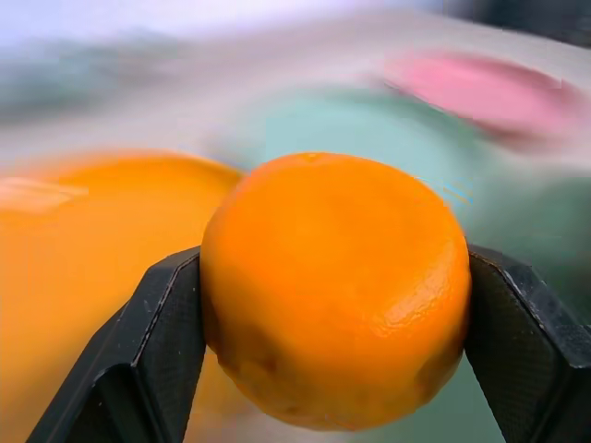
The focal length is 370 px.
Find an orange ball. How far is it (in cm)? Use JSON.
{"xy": [338, 286], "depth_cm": 7.0}
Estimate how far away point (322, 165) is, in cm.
9.2
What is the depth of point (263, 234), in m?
0.08
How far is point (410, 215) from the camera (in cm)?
8.1
